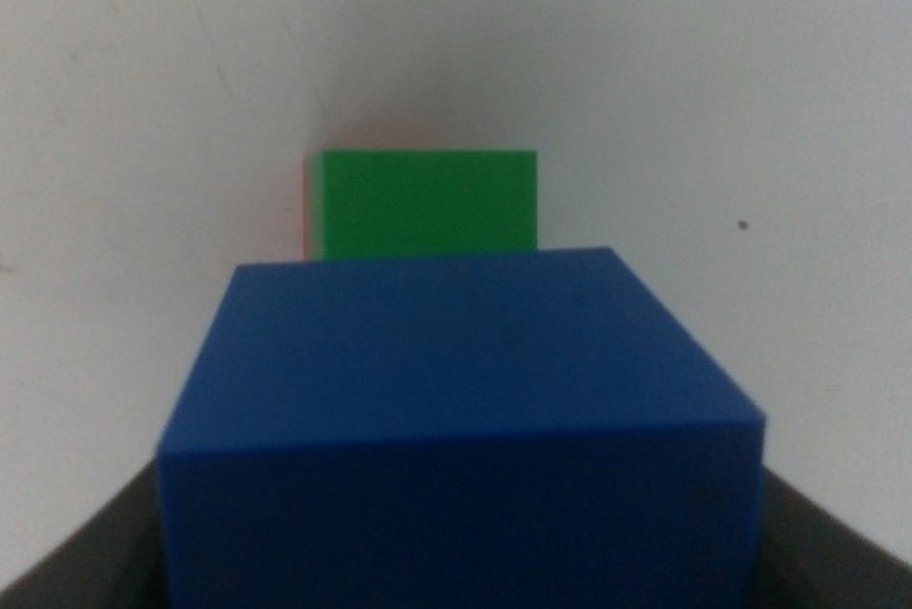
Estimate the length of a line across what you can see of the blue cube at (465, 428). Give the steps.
Real size ≈ 6.1 cm
Edges: (165, 428), (764, 428)
Apparent size = 764 - 165 = 599 px
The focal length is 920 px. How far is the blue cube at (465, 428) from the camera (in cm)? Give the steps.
Distance from the camera = focal length × real size / apparent size = 920 × 6.1 / 599 = 9.4 cm
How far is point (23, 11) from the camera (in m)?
0.276
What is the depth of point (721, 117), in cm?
31.8
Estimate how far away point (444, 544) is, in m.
0.085
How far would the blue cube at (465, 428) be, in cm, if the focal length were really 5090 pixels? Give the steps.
Distance from the camera = focal length × real size / apparent size = 5090 × 6.1 / 599 = 51.8 cm
